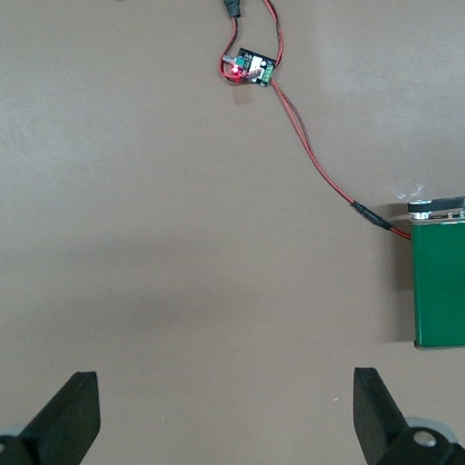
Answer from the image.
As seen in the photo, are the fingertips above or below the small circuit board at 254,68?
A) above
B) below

B

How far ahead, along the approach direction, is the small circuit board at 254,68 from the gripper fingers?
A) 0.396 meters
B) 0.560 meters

A

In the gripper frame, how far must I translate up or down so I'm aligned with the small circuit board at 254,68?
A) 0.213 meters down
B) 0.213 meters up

B

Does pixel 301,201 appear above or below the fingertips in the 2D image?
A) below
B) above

B

